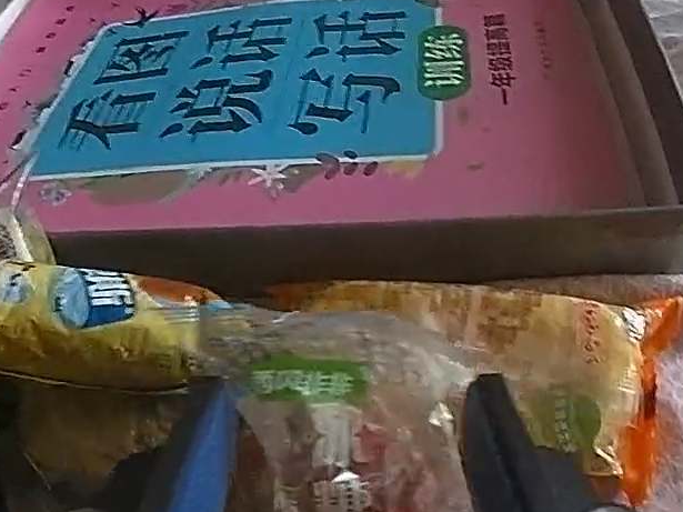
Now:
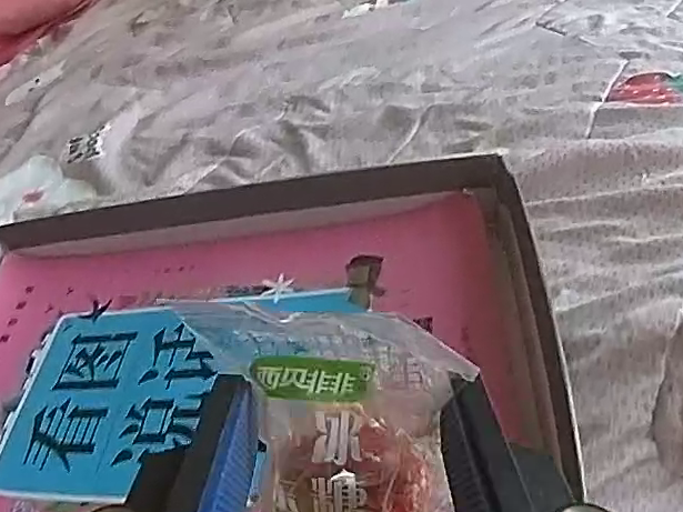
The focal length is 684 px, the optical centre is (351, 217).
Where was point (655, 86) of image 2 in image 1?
out of view
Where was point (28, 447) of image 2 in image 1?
[63, 134]
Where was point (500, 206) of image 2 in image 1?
out of view
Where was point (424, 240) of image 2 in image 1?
out of view
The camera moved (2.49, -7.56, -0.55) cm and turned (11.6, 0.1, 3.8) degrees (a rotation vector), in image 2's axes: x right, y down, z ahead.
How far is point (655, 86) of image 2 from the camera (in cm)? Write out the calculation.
Same point in image 1: out of view, so can't triangulate
Depth ≈ 44.6 cm
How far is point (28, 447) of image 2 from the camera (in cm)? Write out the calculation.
Same point in image 1: (63, 134)
Lens distortion: too large to triangulate
Depth ≈ 26.9 cm
